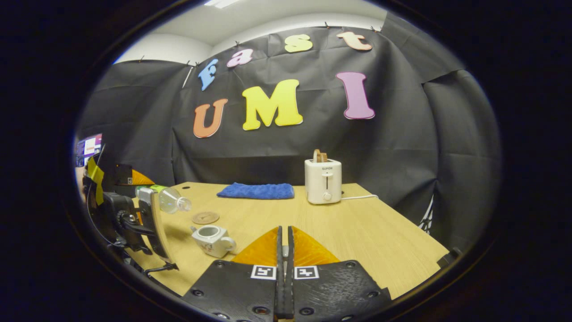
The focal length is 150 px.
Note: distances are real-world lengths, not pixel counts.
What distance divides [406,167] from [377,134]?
0.245 meters

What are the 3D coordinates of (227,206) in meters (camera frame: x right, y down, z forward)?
(-0.231, 0.181, 0.492)

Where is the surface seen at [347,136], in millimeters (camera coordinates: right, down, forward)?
(291, -157, 637)

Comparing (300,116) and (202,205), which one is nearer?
(202,205)

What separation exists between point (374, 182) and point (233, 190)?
70.2 cm

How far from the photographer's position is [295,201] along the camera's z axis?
0.546m

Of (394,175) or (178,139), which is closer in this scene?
(394,175)

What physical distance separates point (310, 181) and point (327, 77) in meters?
0.640

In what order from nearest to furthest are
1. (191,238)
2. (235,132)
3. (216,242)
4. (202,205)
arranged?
(216,242)
(191,238)
(202,205)
(235,132)

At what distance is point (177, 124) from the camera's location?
3.013ft

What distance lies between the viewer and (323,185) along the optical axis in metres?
0.476

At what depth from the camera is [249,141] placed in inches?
31.22

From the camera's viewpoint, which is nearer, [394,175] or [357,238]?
[357,238]

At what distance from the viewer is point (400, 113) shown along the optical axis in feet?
1.654

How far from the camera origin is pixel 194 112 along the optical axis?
0.918 metres

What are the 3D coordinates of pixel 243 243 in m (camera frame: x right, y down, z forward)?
(-0.098, 0.200, 0.263)

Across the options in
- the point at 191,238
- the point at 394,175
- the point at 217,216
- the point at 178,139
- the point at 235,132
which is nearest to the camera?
the point at 191,238

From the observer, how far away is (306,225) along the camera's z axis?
1.145ft

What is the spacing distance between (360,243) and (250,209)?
372 mm

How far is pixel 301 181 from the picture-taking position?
736mm

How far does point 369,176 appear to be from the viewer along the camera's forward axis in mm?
639

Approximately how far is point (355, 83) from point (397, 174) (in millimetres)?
560

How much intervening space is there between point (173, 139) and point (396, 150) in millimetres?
1576
